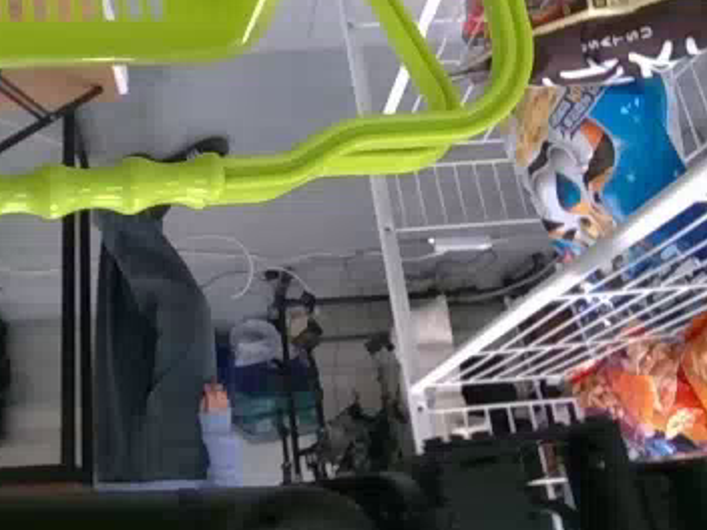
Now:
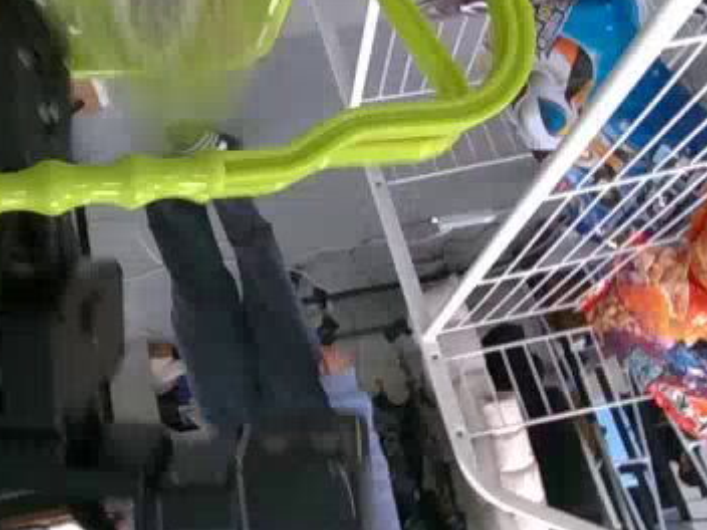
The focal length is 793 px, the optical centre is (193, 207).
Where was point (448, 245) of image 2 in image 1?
[441, 266]
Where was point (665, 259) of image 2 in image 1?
[658, 353]
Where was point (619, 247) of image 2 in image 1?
[617, 337]
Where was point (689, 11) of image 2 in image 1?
out of view
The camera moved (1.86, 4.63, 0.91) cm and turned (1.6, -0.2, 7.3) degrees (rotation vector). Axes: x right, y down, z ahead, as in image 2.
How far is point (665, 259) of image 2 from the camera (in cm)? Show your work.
Match in image 1: (658, 353)
Lens distortion: small
With the camera's turn undone = (658, 353) rotated by (-1.6, 0.2, -7.3) degrees = (680, 315)
Shift in y = 315 − 259 = 56 px
Pixels from centre = 315 − 207 = 108 px
Depth = (focal length × move down − pixels from centre × move ahead) / shift = (793 × 4.63 − 108 × 0.91) / 56 = (3671.59 − 98.28) / 56 = 3573.31 / 56 = 63.8 cm
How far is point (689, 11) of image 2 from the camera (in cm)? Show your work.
Match in image 1: out of view, so can't triangulate
Depth ≈ 30.2 cm
